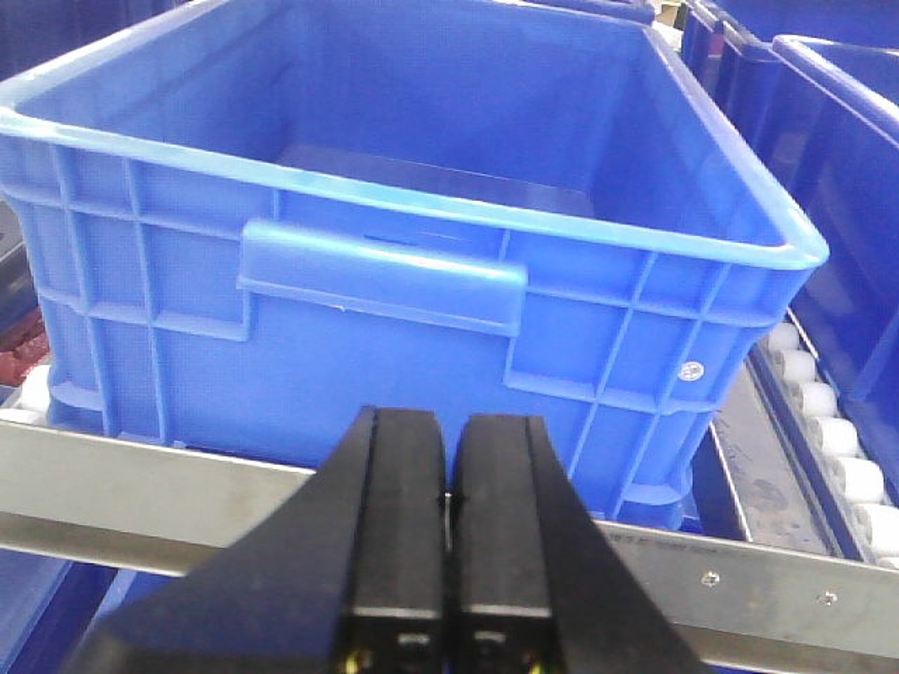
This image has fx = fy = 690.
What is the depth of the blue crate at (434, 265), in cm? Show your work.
Actual span: about 31.4 cm
Opposite edges: (31, 265), (821, 265)
Apparent span = 821 - 31 = 790 px
Depth = focal length * actual span / apparent span = 690 * 31.4 / 790 = 27.4 cm
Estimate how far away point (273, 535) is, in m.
0.083
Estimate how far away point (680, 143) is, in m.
0.420
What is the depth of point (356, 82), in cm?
63.6
